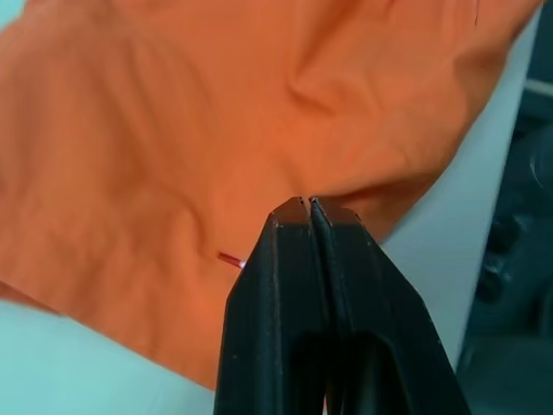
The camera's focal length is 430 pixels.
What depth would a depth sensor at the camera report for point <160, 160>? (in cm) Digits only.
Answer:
17.0
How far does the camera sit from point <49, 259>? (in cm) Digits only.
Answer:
14.9
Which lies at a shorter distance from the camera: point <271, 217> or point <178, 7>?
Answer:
point <271, 217>
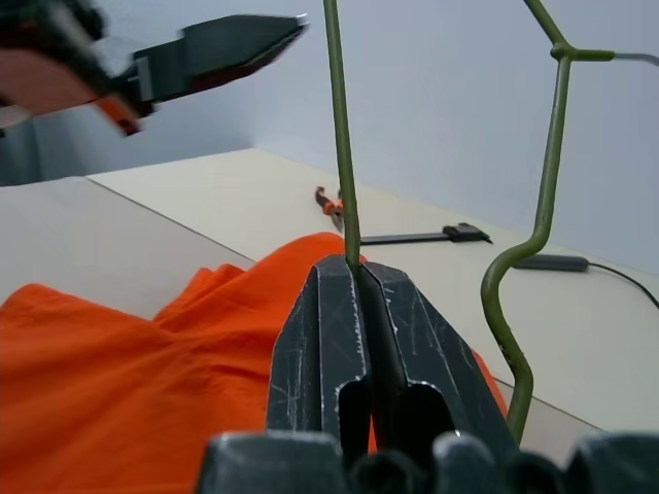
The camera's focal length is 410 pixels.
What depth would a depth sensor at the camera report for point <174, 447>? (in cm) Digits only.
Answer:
22.1
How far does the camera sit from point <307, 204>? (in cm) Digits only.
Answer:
64.3
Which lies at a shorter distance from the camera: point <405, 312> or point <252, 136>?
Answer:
point <405, 312>
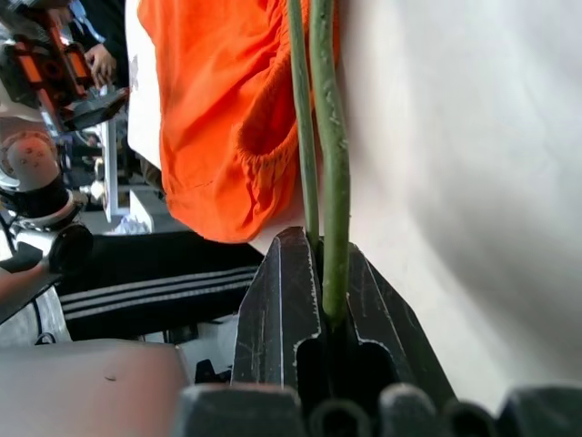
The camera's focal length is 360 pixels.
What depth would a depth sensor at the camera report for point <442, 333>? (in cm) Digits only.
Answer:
12.3
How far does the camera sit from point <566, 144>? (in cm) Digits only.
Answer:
8.9
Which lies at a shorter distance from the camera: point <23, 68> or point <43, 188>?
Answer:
point <23, 68>
